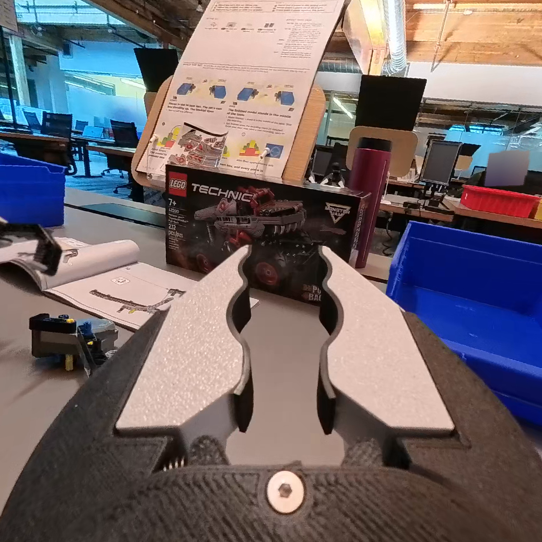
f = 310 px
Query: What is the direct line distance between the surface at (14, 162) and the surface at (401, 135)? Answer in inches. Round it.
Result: About 60 inches.
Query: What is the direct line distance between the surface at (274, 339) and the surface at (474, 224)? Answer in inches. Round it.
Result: About 67 inches.
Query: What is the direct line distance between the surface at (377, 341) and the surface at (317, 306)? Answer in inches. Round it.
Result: About 12 inches.
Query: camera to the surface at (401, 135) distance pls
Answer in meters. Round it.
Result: About 1.52 meters.
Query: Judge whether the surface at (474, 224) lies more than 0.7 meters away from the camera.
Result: Yes.
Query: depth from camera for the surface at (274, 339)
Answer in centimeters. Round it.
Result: About 31 centimeters.
